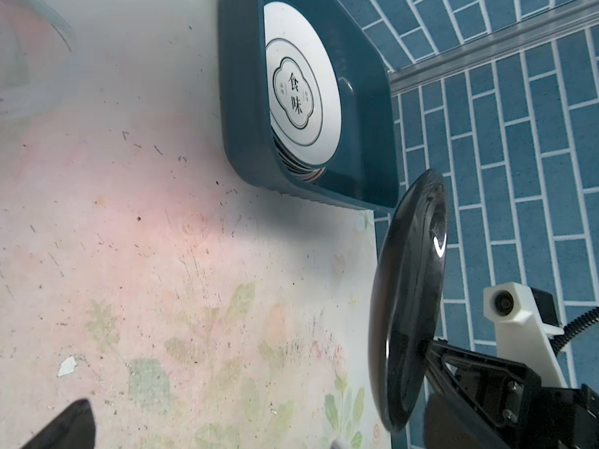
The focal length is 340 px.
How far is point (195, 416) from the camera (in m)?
0.287
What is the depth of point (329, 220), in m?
0.506
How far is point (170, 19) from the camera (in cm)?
31.5
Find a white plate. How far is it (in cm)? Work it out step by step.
Pixel: (302, 85)
Edge pixels: (296, 9), (309, 164)
Size in pixels = √((309 - 296)² + (164 - 9)²) = 156 px
True size ≈ 17.5 cm
Depth = focal length · true size / size in pixels = 340 · 17.5 / 156 = 38.1 cm
